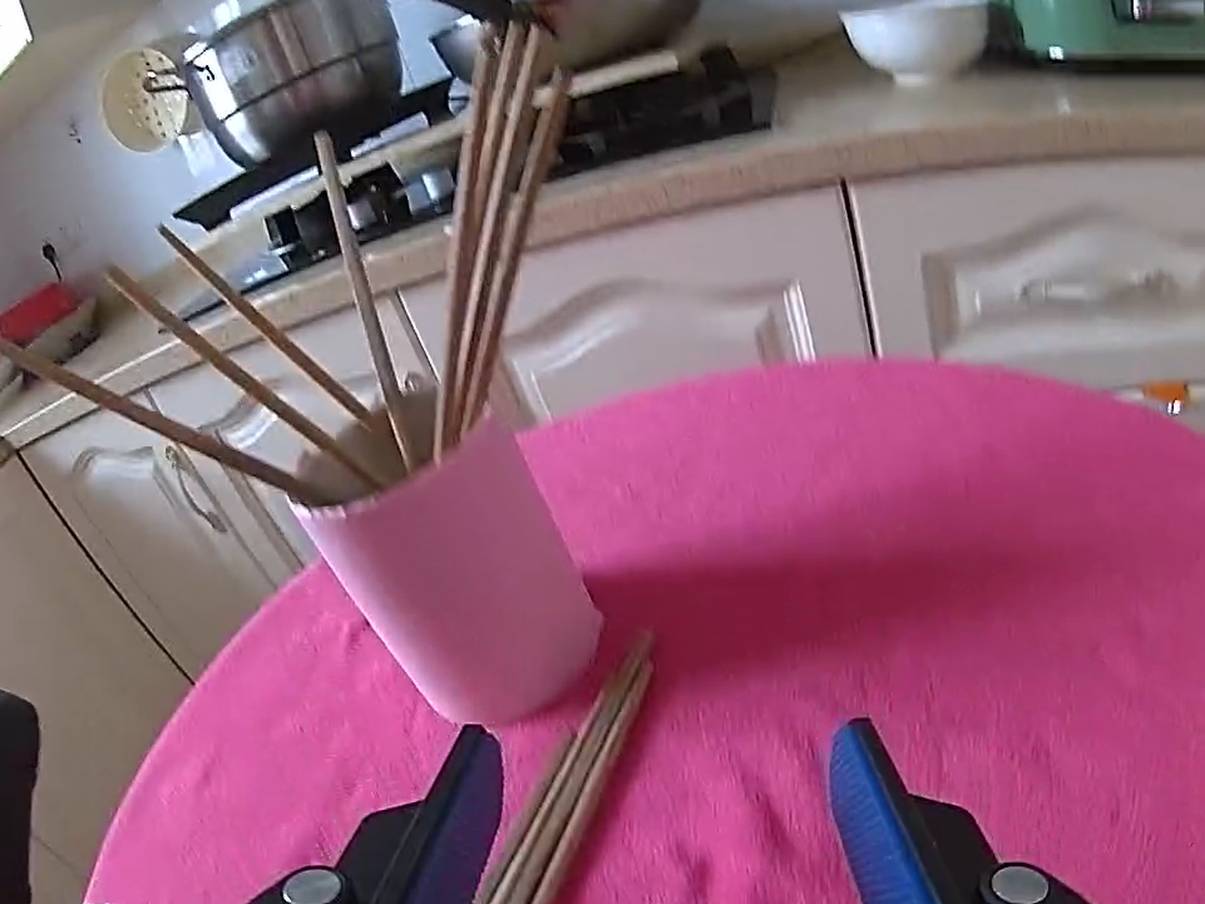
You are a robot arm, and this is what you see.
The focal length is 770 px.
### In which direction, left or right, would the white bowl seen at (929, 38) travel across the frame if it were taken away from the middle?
Right.

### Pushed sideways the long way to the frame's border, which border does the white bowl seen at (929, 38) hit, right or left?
Left.

